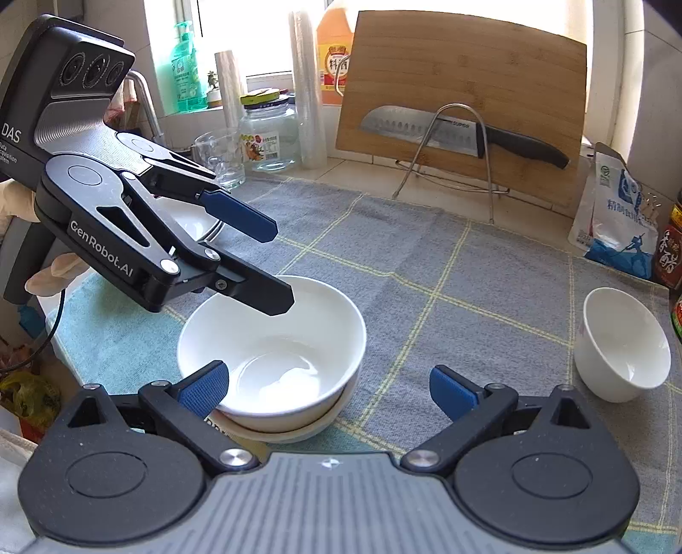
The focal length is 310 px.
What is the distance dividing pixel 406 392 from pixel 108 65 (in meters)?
0.287

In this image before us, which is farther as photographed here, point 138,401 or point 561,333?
point 561,333

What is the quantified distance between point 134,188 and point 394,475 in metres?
0.142

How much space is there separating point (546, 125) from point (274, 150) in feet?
1.428

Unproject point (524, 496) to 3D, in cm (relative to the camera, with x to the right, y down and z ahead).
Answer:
(3.4, 3.5, 3.8)

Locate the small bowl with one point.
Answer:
(622, 345)

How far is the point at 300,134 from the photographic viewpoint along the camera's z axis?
0.505m

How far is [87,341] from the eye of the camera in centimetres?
27.6

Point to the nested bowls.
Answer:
(273, 354)

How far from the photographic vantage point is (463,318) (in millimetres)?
268

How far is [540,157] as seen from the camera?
0.980ft

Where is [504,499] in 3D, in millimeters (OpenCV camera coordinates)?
(30, 35, 39)

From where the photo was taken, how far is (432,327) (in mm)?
264

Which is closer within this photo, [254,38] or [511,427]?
[511,427]

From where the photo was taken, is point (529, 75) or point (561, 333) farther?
point (529, 75)

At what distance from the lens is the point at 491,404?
7.6 cm

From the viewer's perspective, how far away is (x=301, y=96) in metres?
0.452

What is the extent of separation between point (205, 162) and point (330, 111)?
239 mm

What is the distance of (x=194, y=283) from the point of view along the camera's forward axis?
115 mm
